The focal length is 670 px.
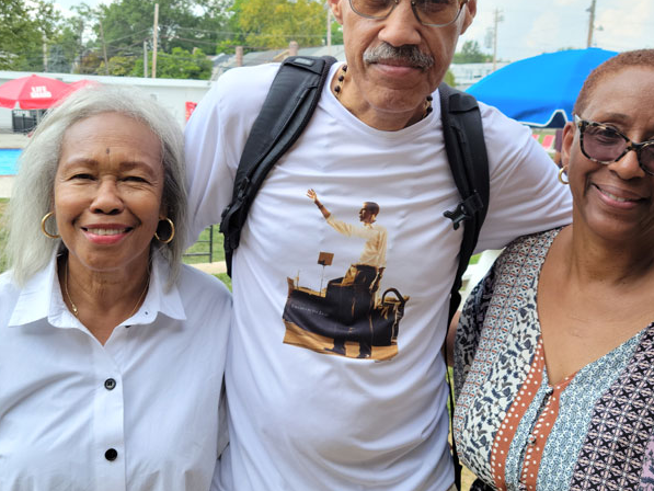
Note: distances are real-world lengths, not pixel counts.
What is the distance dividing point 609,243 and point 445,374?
0.74m

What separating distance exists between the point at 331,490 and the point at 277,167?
3.18 ft

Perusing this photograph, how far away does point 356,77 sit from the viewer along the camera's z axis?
1.97 meters

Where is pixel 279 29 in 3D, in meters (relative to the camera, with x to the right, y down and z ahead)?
(-4.78, -22.01, 67.92)

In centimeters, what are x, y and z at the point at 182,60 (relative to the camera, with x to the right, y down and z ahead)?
(-1300, -1665, 6072)

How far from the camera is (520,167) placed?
7.27ft

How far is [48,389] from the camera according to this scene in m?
1.89

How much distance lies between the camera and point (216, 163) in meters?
2.15

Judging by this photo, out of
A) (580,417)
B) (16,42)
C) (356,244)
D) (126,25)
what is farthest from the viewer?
(126,25)

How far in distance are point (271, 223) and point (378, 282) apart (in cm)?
37

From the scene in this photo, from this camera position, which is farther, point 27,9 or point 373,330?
point 27,9

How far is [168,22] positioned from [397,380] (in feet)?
266

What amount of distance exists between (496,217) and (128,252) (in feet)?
3.85

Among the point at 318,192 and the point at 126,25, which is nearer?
the point at 318,192

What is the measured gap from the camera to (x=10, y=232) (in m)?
2.11

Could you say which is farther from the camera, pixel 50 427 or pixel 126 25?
pixel 126 25

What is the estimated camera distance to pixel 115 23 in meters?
74.4

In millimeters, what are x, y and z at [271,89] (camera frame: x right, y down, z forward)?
(-174, -489, 2099)

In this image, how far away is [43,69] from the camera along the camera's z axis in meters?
57.2

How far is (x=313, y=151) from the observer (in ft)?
6.68

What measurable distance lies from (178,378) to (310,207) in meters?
0.63

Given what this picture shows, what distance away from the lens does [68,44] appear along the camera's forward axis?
69181mm

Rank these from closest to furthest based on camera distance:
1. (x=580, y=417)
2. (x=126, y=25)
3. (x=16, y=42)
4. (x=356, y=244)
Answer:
(x=580, y=417), (x=356, y=244), (x=16, y=42), (x=126, y=25)
